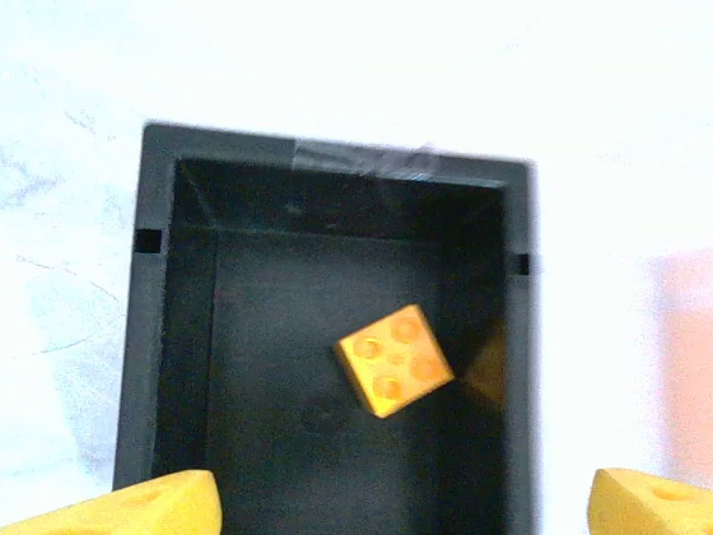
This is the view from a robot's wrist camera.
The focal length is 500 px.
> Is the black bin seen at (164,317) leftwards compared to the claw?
yes
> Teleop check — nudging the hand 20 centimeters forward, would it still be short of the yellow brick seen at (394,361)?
no
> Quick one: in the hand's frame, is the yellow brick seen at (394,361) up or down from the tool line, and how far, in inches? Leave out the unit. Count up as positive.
-1
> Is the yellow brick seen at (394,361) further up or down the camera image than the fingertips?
up
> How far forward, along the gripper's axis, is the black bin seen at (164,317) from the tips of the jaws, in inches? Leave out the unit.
2
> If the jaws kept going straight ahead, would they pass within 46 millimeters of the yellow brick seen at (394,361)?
yes
